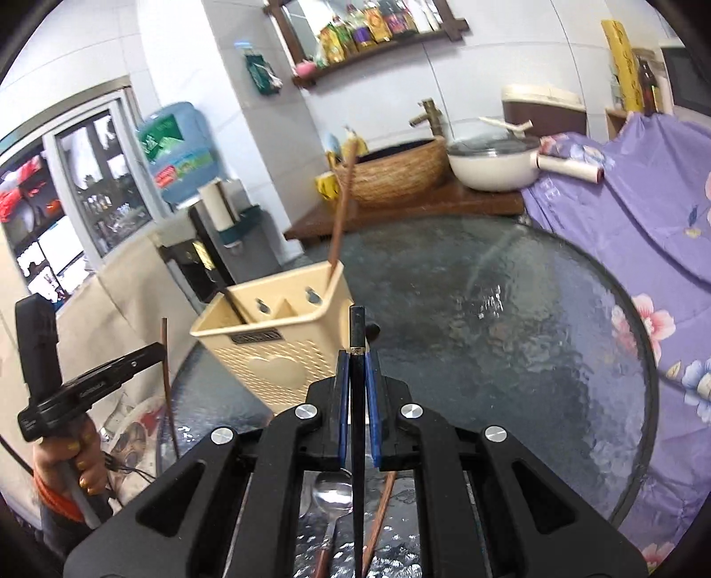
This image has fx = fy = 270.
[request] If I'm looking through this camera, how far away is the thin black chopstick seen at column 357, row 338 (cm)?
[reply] 12.6 centimetres
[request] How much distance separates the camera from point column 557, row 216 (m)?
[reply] 0.517 metres
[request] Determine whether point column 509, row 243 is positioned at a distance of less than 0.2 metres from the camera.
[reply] nope
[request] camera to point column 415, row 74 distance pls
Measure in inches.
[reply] 32.2 inches
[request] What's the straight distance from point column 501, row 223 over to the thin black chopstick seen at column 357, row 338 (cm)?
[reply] 51.7 centimetres
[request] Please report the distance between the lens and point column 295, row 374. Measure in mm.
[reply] 227 millimetres
